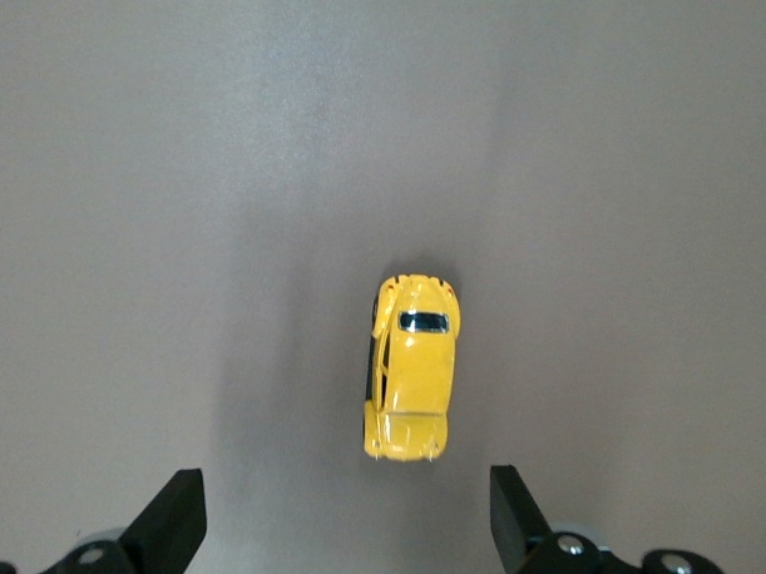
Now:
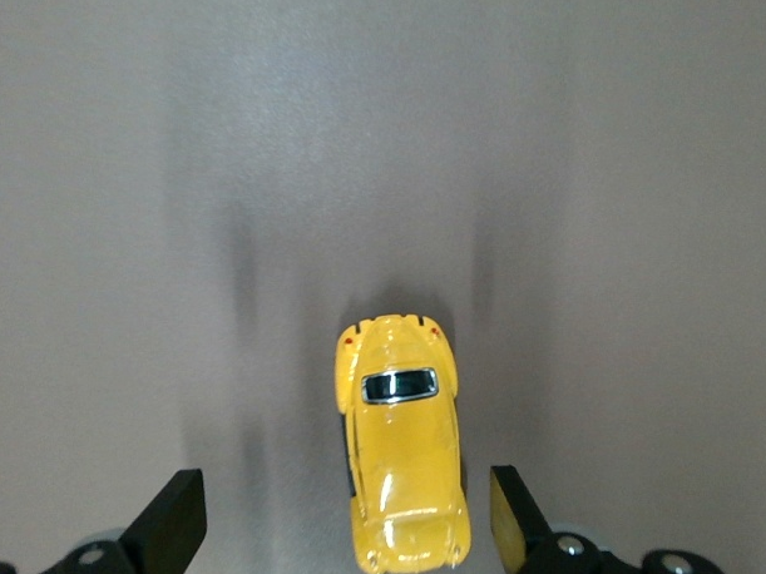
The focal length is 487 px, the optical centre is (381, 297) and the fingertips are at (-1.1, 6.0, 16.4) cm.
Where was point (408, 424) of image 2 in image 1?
[422, 349]
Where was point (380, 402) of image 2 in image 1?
[408, 330]
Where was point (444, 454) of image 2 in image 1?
[442, 375]
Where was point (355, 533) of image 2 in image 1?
[367, 425]
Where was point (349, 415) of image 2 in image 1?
[383, 336]
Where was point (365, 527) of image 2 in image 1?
[377, 417]
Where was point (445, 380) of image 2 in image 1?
[452, 324]
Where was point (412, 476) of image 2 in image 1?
[418, 386]
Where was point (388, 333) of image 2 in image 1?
[418, 286]
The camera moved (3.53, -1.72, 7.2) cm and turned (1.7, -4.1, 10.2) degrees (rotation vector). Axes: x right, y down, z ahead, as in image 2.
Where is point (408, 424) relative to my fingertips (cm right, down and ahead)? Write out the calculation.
In image 1: (422, 349)
Lens distortion: small
Corrected for the turn = (422, 349) rotated by (-1.7, 4.1, -10.2) degrees = (467, 353)
Parallax in y = 353 − 424 = -71 px
Pixels from centre = 353 − 297 = 56 px
Depth = (focal length × move down − pixels from centre × move ahead) ÷ parallax = (487 × (-1.72) − 56 × 7.2) ÷ (-71) = (-837.64 − 403.2) ÷ (-71) = -1240.84 ÷ (-71) = 17.5 cm
Right of the camera = (x − centre x) × depth ÷ focal length = (408 − 381) × 17.5 ÷ 487 = 1.0 cm
Down from the camera = (y − centre y) × depth ÷ focal length = (424 − 297) × 17.5 ÷ 487 = 4.6 cm
Offset = (right, down, depth) − fingertips = (1.0, 4.6, 17.5) − (-1.1, 6.0, 16.4) = (2.1, -1.4, 1.1) cm
Between the fingers? maybe
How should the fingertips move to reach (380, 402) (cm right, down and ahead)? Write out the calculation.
In image 1: (408, 330)
Lens distortion: small
Corrected for the turn = (408, 330) rotated by (-1.7, 4.1, -10.2) degrees = (450, 336)
Parallax in x = 450 − 380 = 70 px
Pixels from centre = 450 − 381 = 69 px
Depth = (focal length × move right − pixels from centre × move ahead) ÷ parallax = (487 × 3.53 − 69 × 7.2) ÷ 70 = (1719.11 − 496.8) ÷ 70 = 1222.31 ÷ 70 = 17.5 cm
Right of the camera = (x − centre x) × depth ÷ focal length = (380 − 381) × 17.5 ÷ 487 = 0.0 cm
Down from the camera = (y − centre y) × depth ÷ focal length = (402 − 297) × 17.5 ÷ 487 = 3.8 cm
Offset = (right, down, depth) − fingertips = (0.0, 3.8, 17.5) − (-1.1, 6.0, 16.4) = (1.1, -2.2, 1.1) cm
Between the fingers? no
